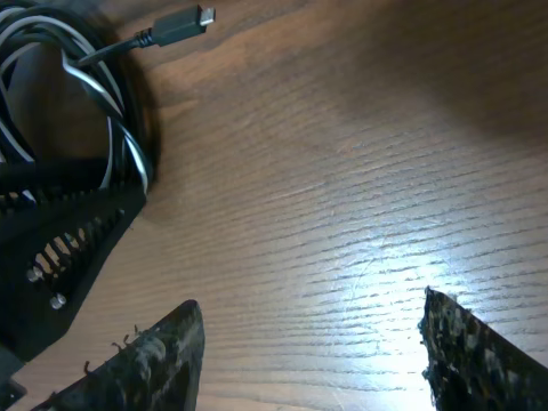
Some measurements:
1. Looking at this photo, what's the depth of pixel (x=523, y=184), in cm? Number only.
13.1
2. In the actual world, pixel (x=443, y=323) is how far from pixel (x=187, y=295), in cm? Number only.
16.9
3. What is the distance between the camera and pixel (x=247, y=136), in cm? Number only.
17.8
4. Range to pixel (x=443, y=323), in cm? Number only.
8.2
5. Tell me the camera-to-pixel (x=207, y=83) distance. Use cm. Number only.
18.0
